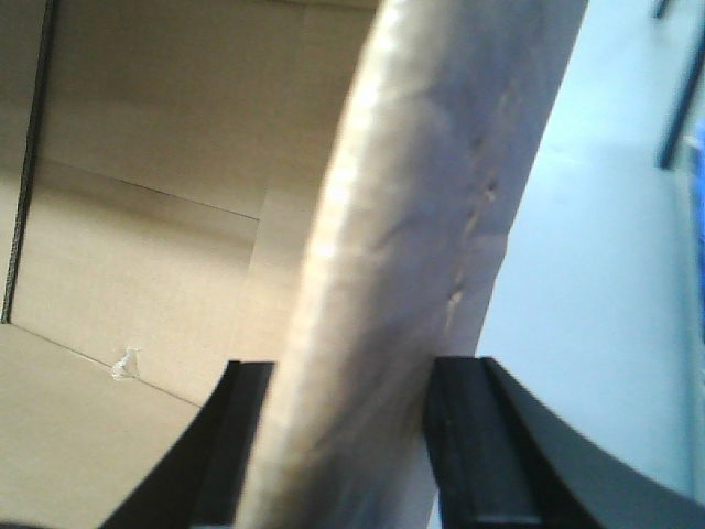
Distance of the small pale scrap @ [127, 363] relative to the point at [125, 433]?
6.6 cm

Tell me the depth offset from the point at [126, 451] to the point at [160, 386].
6.3 cm

Of the small pale scrap @ [127, 363] and the point at [78, 447], which is a longer way from the camera?
the small pale scrap @ [127, 363]

How far back is the point at [153, 181] relative to the point at [125, 433], as seen by the camera?
5.5 cm

Which is the closer of the two, the point at [464, 310] or the point at [115, 381]?
the point at [464, 310]

Measure how far the point at [78, 447] and the point at [126, 451] are from each other.
2.3 cm

